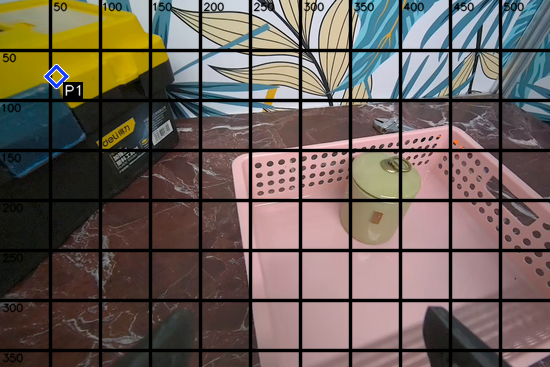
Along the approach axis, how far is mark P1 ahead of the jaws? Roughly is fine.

18 centimetres.

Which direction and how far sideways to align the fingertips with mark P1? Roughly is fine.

Left by 24 centimetres.

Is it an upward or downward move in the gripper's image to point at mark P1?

Up.

